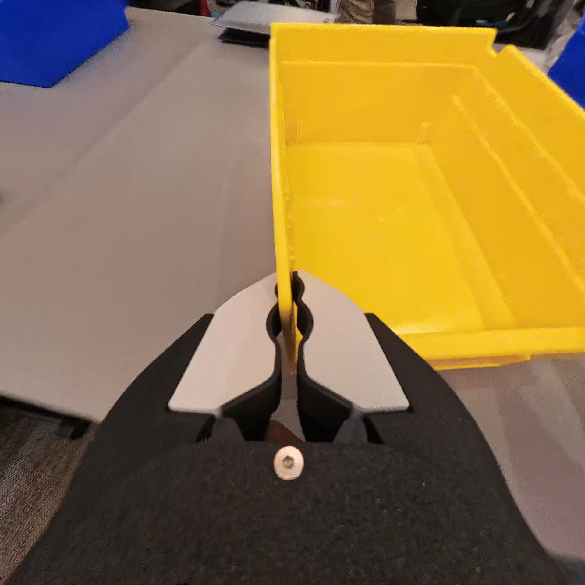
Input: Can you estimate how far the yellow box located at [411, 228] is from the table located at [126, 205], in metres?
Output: I get 0.291 m.
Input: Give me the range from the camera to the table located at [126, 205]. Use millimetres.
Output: About 251 mm.
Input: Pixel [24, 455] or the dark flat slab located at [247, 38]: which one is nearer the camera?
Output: The dark flat slab located at [247, 38] is nearer.
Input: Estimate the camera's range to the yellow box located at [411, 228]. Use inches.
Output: The yellow box located at [411, 228] sits about 9.8 in away.
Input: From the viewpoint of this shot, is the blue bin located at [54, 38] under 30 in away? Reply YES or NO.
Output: YES
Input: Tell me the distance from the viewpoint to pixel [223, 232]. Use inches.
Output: Depth: 9.4 in.
